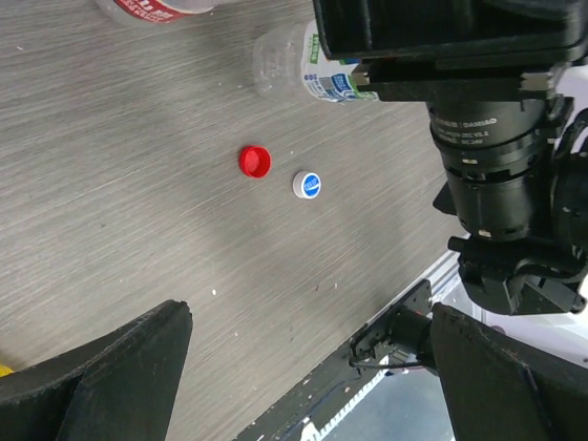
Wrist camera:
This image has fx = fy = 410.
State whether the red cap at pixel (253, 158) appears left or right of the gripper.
Confirmed: left.
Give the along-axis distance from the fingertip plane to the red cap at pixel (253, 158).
The red cap at pixel (253, 158): 26.3 cm.
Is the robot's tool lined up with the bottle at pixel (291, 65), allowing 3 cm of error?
No
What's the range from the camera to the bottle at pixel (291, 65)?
35.4 cm from the camera.
